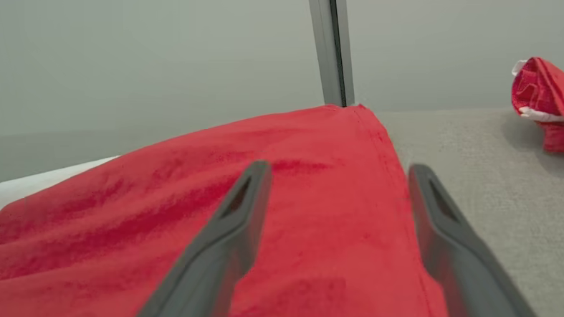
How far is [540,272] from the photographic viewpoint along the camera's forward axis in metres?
0.178

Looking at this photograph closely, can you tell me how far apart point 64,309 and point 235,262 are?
18.6cm

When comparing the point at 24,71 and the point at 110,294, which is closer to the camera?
the point at 110,294

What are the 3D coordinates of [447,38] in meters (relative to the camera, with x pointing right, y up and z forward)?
(0.286, 0.211, 0.569)

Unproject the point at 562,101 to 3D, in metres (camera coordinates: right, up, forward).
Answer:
(0.209, 0.043, 0.230)

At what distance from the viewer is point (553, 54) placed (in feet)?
1.728

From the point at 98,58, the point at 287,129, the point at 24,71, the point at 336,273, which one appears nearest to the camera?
the point at 336,273

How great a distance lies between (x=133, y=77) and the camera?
804 millimetres

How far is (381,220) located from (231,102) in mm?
585

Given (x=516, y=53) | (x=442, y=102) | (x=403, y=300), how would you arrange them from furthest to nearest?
(x=442, y=102)
(x=516, y=53)
(x=403, y=300)

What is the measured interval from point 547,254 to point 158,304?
8.59 inches

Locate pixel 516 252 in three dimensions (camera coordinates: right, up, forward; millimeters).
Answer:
(141, -58, 191)

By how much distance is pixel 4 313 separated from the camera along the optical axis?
0.215 metres

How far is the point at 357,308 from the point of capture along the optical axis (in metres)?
0.169

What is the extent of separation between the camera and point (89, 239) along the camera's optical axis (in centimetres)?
25.1

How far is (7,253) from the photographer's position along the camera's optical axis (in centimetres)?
24.8

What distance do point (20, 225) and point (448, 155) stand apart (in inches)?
12.75

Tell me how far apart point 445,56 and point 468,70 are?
0.051 m

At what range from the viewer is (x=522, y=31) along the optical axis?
0.526 meters

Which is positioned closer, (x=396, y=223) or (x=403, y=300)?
(x=403, y=300)

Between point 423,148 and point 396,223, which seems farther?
point 423,148

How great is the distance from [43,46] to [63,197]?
710 millimetres

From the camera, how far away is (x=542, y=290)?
0.556ft
